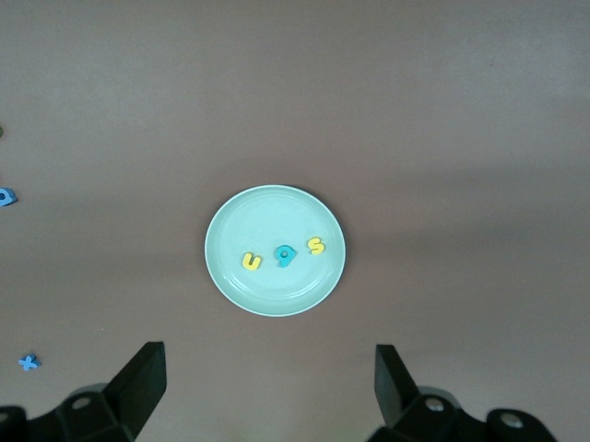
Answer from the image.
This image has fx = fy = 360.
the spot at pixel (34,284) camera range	55.0 centimeters.
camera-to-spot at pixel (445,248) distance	52.5 centimeters.
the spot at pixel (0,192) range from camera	50.5 centimeters.
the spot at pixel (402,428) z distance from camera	9.2 centimeters.
